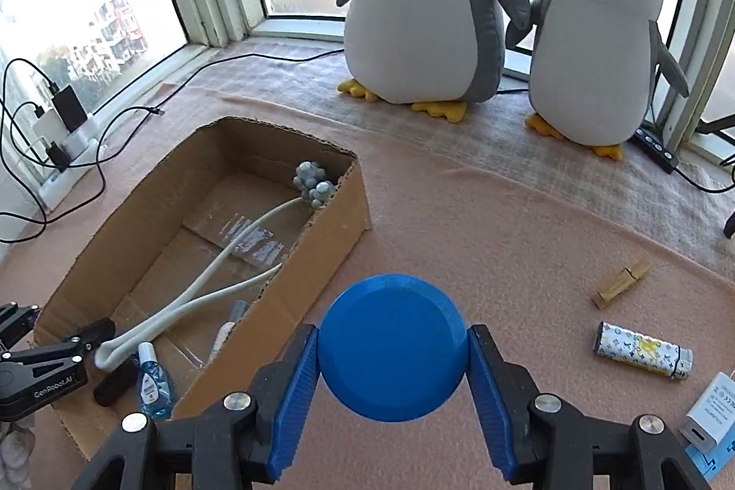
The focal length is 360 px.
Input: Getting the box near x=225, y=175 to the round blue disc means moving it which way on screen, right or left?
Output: right
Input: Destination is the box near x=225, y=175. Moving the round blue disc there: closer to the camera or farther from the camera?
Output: farther
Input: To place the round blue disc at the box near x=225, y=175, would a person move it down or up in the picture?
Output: up
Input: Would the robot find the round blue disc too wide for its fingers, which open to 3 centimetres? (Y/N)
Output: Y
